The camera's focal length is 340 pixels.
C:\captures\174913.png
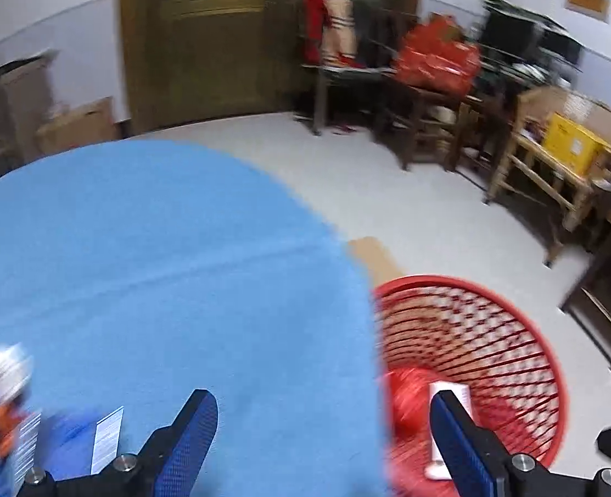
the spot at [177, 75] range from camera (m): 2.11
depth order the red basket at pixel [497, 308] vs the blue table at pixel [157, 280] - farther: red basket
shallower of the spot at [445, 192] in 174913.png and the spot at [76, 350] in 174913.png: spot at [76, 350] in 174913.png
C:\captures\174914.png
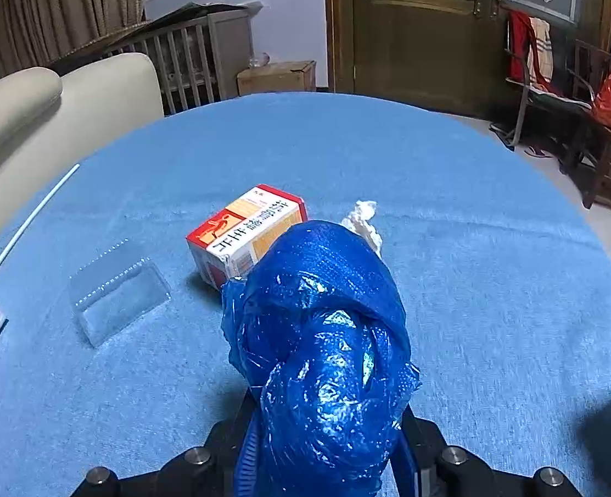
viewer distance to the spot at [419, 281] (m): 0.25
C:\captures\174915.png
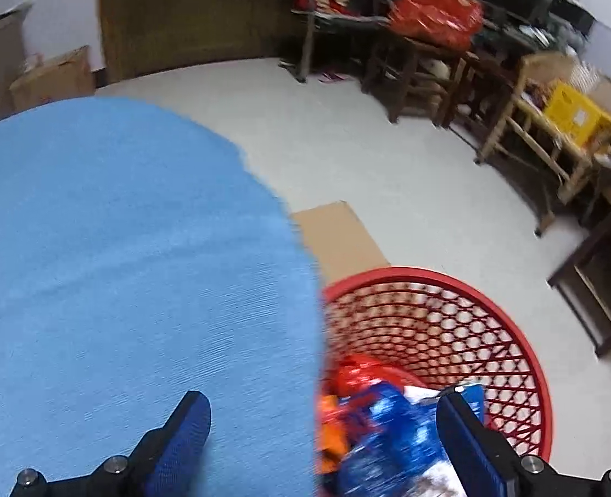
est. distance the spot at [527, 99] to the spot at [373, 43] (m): 0.92
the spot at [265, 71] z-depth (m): 2.03
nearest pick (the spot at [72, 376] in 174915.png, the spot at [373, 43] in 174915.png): spot at [72, 376] in 174915.png
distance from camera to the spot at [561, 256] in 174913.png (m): 1.34
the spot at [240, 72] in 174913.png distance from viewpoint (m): 2.26
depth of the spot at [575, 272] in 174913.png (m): 1.25
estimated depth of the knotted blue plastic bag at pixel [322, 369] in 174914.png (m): 0.08
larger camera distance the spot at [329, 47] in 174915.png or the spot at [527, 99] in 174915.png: spot at [329, 47] in 174915.png
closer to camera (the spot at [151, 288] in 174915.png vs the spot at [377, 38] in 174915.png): spot at [151, 288] in 174915.png
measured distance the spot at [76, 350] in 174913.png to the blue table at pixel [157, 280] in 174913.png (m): 0.09
